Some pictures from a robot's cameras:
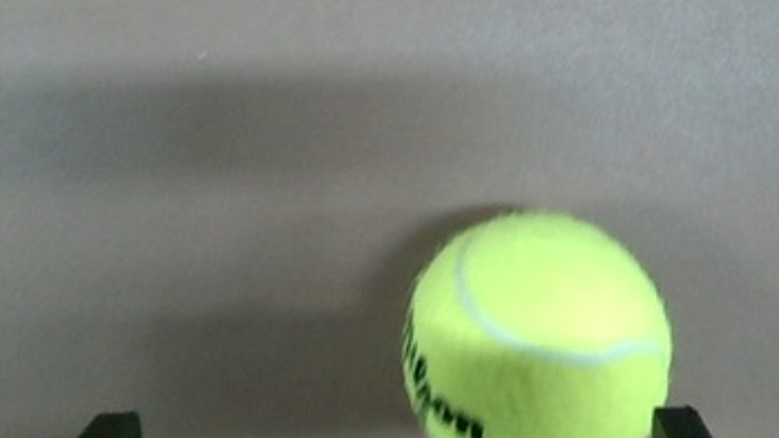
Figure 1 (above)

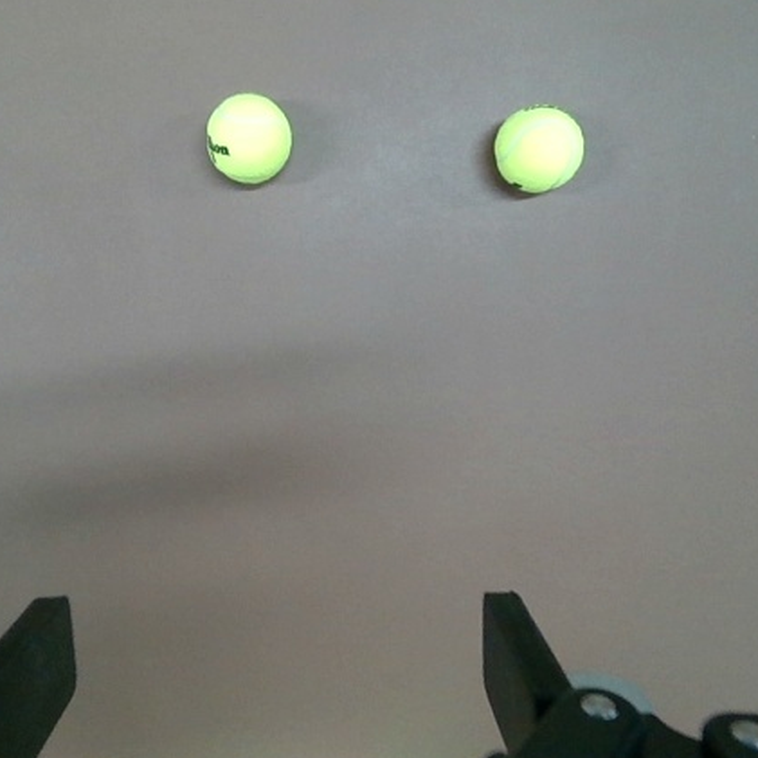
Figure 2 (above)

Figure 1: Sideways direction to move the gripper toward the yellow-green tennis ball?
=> right
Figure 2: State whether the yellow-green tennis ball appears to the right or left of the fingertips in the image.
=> left
